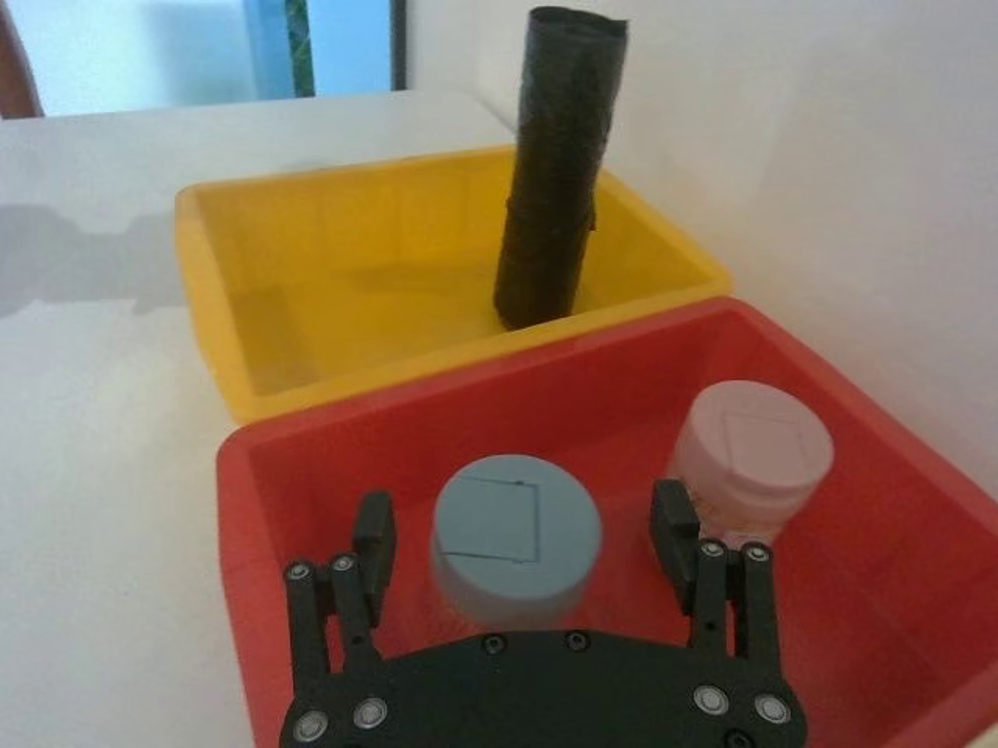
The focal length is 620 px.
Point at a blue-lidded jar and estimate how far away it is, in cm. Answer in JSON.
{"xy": [515, 530], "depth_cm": 17.7}
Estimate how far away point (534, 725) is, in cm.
9.5
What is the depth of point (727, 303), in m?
0.293
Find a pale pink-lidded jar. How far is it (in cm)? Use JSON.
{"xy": [747, 454], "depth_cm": 20.3}
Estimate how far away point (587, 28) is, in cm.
26.1
